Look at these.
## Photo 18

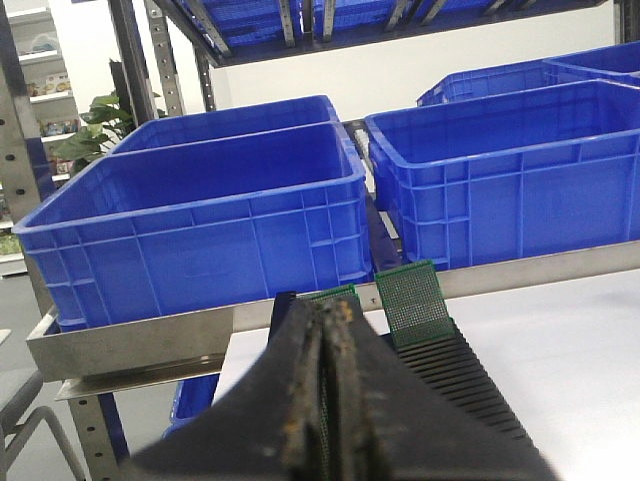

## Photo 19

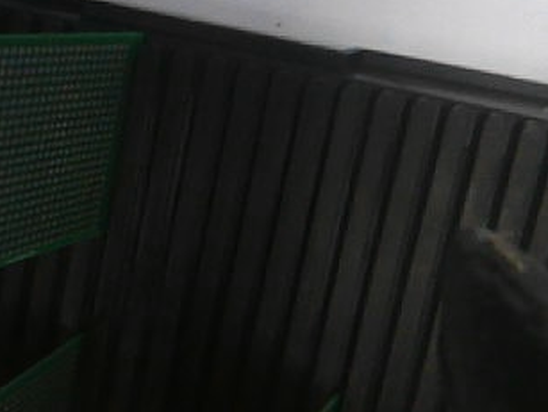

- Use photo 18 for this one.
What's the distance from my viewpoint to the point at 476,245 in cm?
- 62.8 cm.
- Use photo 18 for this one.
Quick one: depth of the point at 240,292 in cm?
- It's about 63.3 cm away.
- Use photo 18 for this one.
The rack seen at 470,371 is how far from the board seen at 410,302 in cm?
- approx 9.1 cm
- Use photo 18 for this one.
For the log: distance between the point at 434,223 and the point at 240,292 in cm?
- That's roughly 26.2 cm.
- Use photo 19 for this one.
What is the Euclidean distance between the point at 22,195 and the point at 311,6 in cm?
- 10.8 cm or so.
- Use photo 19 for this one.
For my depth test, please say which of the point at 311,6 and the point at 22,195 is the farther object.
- The point at 311,6 is farther.
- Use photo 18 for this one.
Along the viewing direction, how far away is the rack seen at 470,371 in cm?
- Roughly 41.5 cm from the viewpoint.
